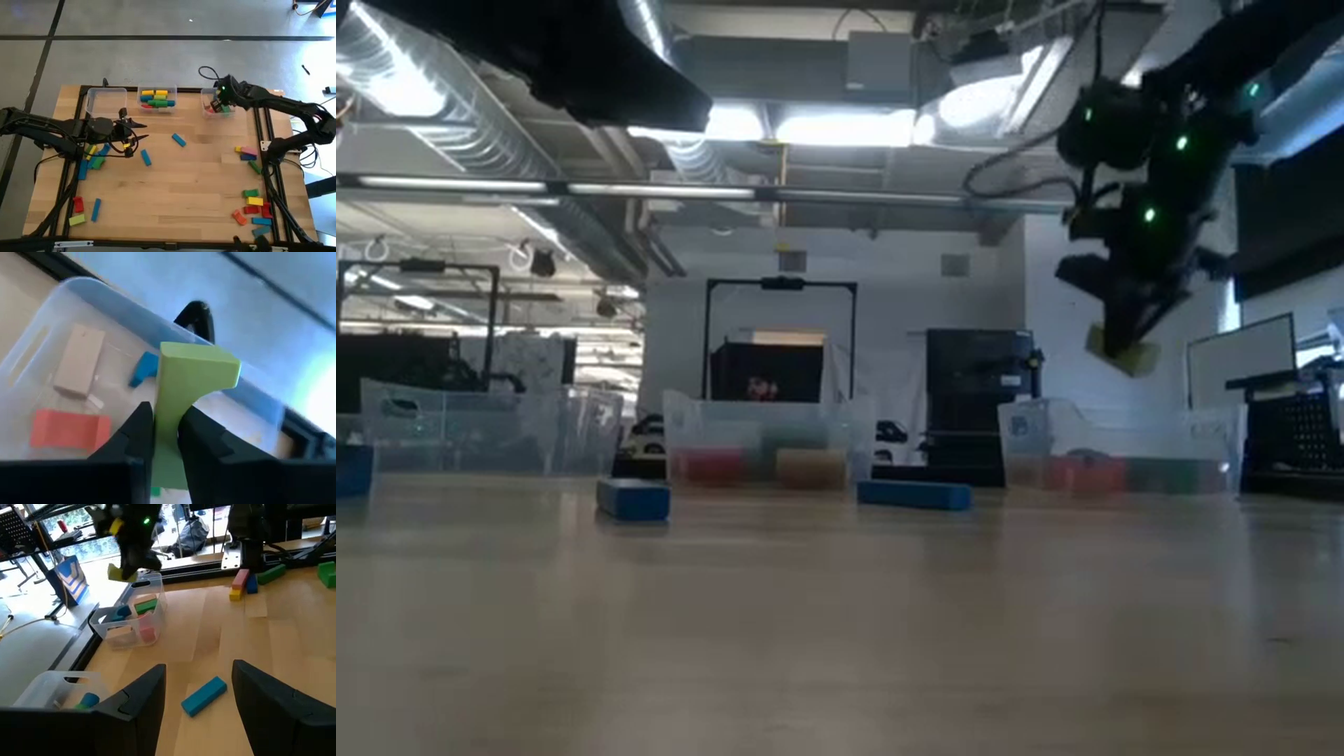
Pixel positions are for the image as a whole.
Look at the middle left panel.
Prompt: How long does the pale pink block seen at (x=78, y=360) measure from end to end? Answer in m. Roughly is fine. Answer in JSON.
Response: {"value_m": 0.06}

Prompt: Planning a pinch grasp on the pale pink block seen at (x=78, y=360): how wide is it? Answer in m. Roughly is fine. Answer in JSON.
Response: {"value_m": 0.03}

Prompt: Depth comparison between the pale pink block seen at (x=78, y=360) and the yellow-green block seen at (x=195, y=381): which is farther? Answer in JSON.
Response: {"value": "pale pink block"}

